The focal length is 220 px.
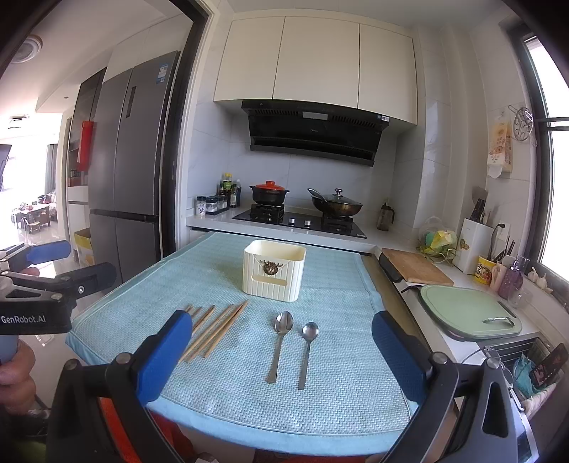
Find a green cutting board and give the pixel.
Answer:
(466, 310)

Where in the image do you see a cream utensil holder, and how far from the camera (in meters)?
[274,270], 0.563 meters

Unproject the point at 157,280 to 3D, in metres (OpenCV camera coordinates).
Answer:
(-0.381, 0.106, 0.589)

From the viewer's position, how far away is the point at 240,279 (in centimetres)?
68.1

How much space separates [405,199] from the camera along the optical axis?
1.17 metres

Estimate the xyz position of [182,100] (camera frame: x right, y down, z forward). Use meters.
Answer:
(-0.516, -0.766, 0.875)

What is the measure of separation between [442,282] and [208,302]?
0.75 m

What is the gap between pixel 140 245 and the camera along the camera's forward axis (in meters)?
1.18

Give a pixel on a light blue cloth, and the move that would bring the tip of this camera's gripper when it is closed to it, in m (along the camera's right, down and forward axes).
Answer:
(341, 370), offset (0.117, 0.205, 0.235)

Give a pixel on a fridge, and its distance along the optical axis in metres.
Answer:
(135, 167), 1.046 metres

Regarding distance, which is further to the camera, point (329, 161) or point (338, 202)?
point (329, 161)

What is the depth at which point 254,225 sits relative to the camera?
1095 mm

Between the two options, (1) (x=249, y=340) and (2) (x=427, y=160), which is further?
(2) (x=427, y=160)

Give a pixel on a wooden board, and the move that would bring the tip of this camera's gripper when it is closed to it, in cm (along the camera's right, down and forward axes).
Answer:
(414, 269), offset (49.1, 4.8, 56.5)

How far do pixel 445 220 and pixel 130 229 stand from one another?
1886 millimetres

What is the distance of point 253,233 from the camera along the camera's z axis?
1102 millimetres

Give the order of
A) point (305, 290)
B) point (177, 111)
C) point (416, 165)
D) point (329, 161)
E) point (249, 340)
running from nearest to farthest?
1. point (249, 340)
2. point (305, 290)
3. point (177, 111)
4. point (416, 165)
5. point (329, 161)

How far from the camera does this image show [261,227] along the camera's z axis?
1088mm

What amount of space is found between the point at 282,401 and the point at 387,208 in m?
1.40

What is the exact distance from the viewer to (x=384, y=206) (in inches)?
54.32

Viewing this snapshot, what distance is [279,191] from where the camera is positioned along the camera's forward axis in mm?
1283

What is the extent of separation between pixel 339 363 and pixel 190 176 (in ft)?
3.72
